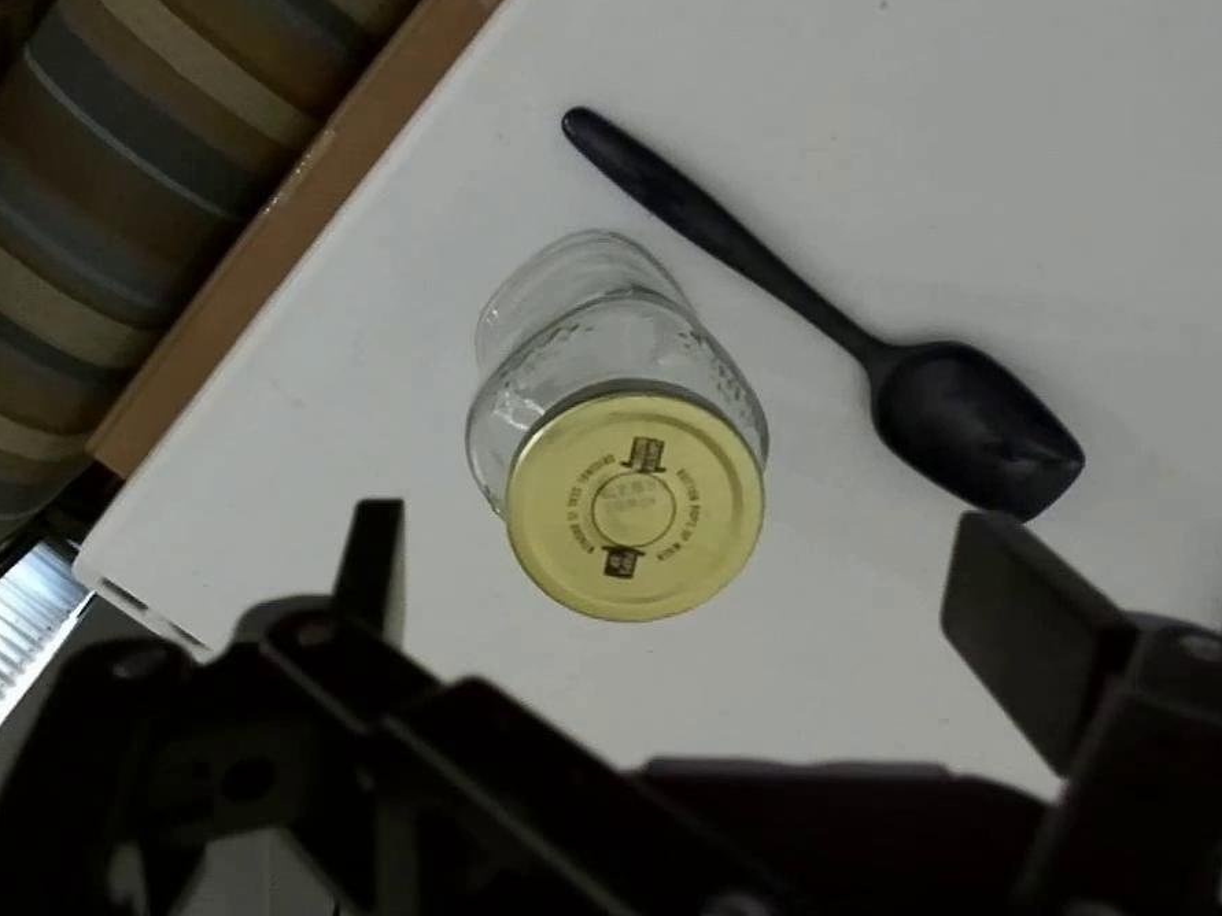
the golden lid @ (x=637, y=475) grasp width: 64 millimetres
